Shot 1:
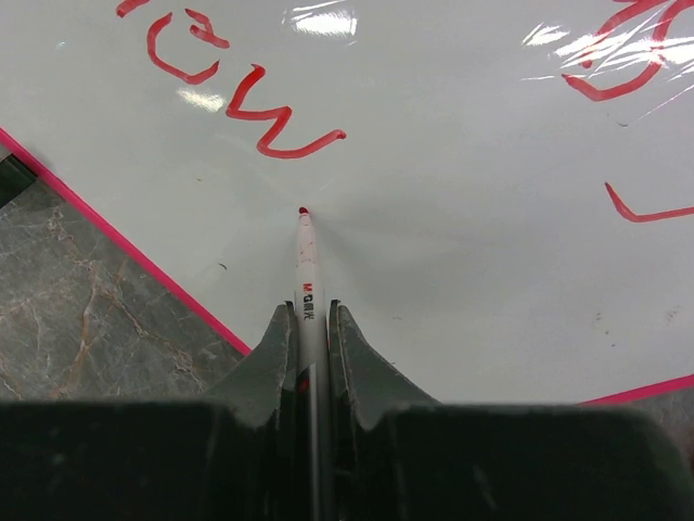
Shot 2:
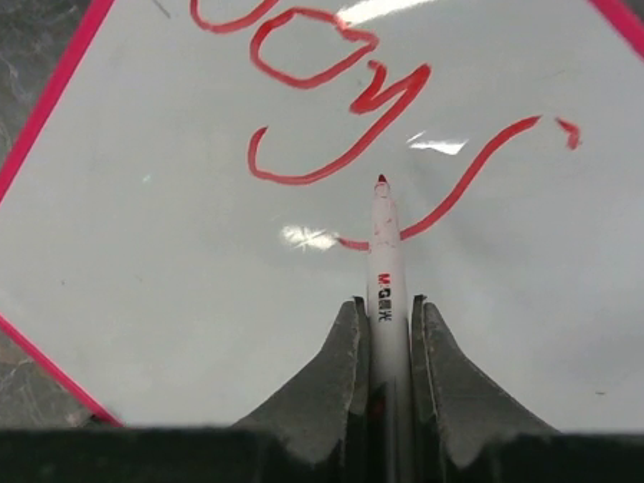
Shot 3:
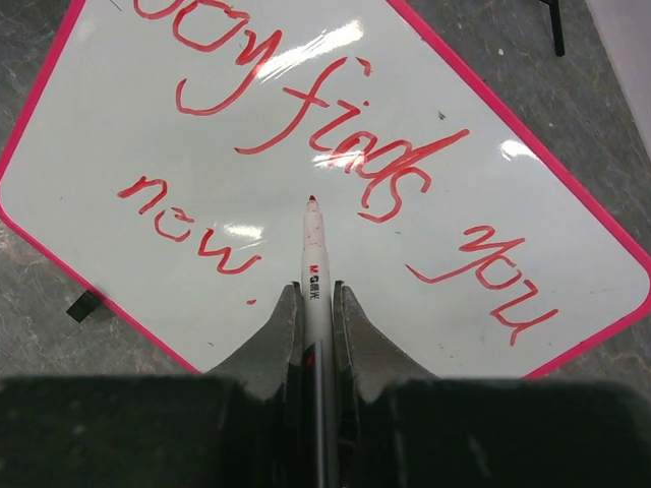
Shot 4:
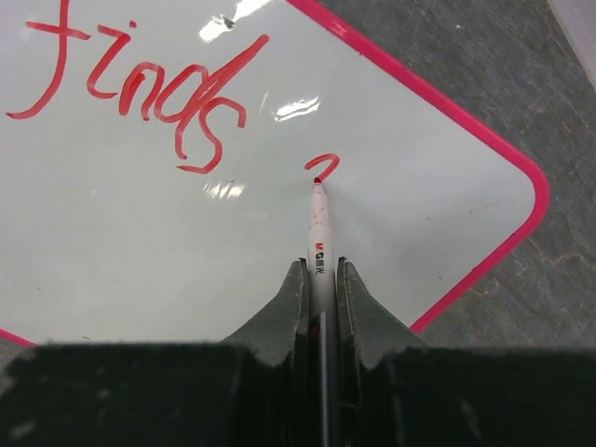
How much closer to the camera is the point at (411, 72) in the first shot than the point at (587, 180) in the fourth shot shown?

27.6 centimeters.

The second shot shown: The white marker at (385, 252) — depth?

Around 15.5 centimeters.

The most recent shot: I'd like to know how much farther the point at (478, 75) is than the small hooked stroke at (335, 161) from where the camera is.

Around 22.0 centimeters.

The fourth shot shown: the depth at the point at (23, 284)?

Around 25.4 centimeters.

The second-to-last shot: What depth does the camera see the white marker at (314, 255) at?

Around 15.8 centimeters.

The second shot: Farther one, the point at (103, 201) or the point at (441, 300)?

The point at (103, 201).

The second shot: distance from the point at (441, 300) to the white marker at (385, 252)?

Around 6.5 centimeters.

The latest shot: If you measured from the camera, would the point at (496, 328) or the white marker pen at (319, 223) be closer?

The white marker pen at (319, 223).

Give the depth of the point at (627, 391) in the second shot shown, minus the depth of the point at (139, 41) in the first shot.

4.5 centimeters.

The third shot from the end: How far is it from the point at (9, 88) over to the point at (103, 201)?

Around 13.1 centimeters.

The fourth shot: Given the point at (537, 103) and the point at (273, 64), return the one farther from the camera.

The point at (537, 103).

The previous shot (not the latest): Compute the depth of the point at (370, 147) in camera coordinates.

Around 24.0 centimeters.

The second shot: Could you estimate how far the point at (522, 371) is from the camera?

Around 21.0 centimeters.

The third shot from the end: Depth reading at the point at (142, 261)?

Around 25.9 centimeters.

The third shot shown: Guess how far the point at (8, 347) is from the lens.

Around 32.3 centimeters.

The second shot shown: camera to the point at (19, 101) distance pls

Around 34.2 centimeters.

